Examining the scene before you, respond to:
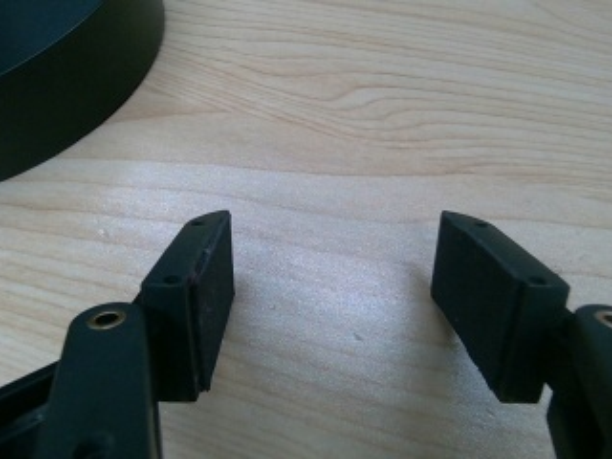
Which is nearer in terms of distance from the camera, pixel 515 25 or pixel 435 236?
pixel 435 236

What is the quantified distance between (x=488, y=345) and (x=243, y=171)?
3.30 inches

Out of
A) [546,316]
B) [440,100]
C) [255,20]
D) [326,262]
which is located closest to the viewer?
[546,316]

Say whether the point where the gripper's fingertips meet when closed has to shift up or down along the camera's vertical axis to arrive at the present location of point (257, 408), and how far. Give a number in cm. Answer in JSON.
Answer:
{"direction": "down", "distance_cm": 3.5}

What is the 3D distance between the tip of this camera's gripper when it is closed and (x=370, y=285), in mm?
13

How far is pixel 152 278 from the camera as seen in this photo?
66 millimetres

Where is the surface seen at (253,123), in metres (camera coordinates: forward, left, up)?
(0.137, 0.017, 0.035)

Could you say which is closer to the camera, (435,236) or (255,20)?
(435,236)

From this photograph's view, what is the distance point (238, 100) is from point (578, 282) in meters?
0.117

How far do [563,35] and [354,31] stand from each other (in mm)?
81

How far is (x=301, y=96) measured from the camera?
14.4cm

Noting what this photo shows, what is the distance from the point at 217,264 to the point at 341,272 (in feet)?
0.136

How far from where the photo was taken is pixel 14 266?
4.36 inches

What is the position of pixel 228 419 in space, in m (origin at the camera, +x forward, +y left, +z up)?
(0.094, 0.018, -0.043)

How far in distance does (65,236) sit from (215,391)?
6.2cm

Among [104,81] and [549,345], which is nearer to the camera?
[549,345]

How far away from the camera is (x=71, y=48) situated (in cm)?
11.3

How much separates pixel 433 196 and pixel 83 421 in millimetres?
106

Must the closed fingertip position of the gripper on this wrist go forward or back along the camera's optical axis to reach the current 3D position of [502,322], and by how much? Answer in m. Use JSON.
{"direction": "back", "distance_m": 0.043}

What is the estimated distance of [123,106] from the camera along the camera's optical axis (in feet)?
0.460

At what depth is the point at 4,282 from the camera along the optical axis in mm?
109

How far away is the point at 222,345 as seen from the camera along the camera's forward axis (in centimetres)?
10.2

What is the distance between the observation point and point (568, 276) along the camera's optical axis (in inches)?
4.44

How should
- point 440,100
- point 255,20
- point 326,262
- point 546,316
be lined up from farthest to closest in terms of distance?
point 255,20
point 440,100
point 326,262
point 546,316

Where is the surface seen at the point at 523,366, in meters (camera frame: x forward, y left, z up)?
(0.069, -0.036, -0.023)

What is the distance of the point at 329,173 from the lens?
12.8cm

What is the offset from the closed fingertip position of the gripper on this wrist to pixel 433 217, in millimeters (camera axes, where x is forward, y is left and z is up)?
(8, -30, 10)
